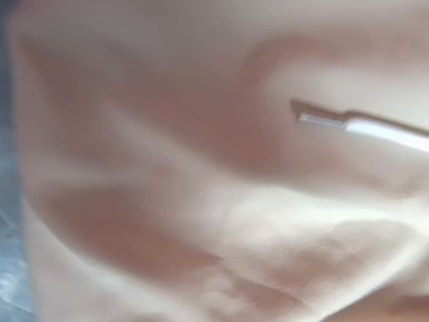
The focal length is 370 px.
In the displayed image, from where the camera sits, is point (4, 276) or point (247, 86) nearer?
point (247, 86)

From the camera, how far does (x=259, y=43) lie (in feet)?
0.396

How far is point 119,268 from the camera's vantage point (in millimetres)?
123

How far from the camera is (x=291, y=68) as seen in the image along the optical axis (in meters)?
0.120

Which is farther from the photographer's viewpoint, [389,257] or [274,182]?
[389,257]

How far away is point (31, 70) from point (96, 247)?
1.93 inches

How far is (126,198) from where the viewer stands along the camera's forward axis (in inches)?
4.94

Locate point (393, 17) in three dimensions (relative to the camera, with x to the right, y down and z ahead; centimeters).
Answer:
(5.9, -4.5, 11.5)

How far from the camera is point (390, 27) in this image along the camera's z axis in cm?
11.6

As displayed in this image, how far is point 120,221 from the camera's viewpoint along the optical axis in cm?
12.6

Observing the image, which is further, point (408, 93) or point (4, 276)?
point (4, 276)

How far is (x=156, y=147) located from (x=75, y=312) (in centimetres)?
5.5

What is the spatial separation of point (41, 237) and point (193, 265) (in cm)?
4.3

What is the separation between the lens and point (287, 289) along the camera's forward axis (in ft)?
0.432

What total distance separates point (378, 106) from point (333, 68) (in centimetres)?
2.1

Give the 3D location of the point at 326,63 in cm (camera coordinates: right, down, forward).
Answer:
(3.7, -3.0, 11.8)

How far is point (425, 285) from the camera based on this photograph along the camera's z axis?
0.147 m

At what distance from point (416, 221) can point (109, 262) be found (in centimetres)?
11.3

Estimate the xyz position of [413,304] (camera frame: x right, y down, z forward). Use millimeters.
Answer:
(89, 61, 146)

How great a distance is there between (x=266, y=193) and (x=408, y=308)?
89mm

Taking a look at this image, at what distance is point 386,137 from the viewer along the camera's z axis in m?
0.122
